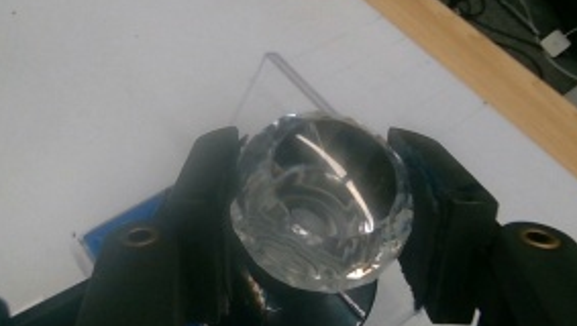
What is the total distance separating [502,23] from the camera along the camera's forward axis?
162.1 cm

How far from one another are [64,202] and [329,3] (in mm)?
279

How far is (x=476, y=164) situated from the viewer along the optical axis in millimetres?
327

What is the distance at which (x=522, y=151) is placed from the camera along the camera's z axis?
0.341 metres

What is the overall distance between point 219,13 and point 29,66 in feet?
0.496

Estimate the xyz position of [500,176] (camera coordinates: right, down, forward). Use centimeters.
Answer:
(15.3, 0.9, 32.4)

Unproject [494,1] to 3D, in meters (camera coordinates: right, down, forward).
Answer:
(0.786, -0.620, 1.692)

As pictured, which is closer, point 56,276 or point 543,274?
point 543,274

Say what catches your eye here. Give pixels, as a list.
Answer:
- clear-handled stamp (323, 204)

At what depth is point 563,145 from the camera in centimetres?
37.7

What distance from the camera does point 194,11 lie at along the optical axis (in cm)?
36.5

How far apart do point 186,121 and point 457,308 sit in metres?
0.250

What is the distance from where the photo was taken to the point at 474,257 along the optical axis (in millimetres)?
78

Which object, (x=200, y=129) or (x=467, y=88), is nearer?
(x=200, y=129)

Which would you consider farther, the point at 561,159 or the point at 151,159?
the point at 561,159

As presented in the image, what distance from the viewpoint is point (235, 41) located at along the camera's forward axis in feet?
1.160

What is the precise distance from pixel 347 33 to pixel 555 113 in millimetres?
200

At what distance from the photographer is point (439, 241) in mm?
79
